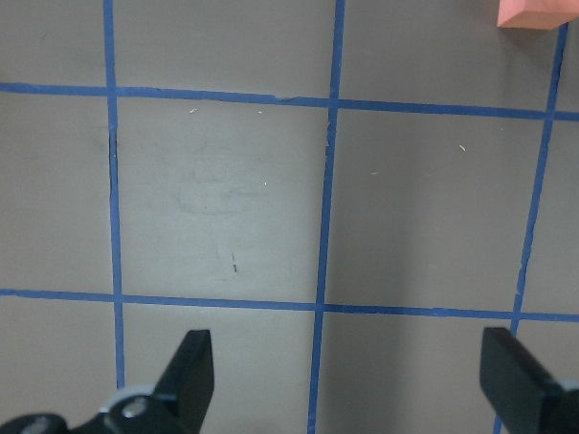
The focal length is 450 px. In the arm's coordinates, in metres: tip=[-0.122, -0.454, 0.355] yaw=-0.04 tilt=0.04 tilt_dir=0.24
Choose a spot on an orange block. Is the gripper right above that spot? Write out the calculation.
Orange block: pixel (545, 14)
Where the gripper would land: (319, 201)
Gap right in the image ≈ 0.215 m
Gap up in the image ≈ 0.181 m
Image right, in the arm's axes = (cos(yaw), sin(yaw)) = (cos(-0.04), sin(-0.04)) = (0.999, -0.040)
Image up, in the arm's axes = (-sin(yaw), cos(yaw)) = (0.040, 0.999)
Move = gap right * image right + gap up * image up = 0.215 * (0.999, -0.040) + 0.181 * (0.040, 0.999) = (0.222, 0.172) m
Target = tip + move = (-0.122, -0.454) + (0.222, 0.172) = (0.100, -0.282) m
Distance to move = sqrt(0.222^2 + 0.172^2) = 0.281 m
Lined up (within 0.02 m)? 0.281 >= 0.02, so no
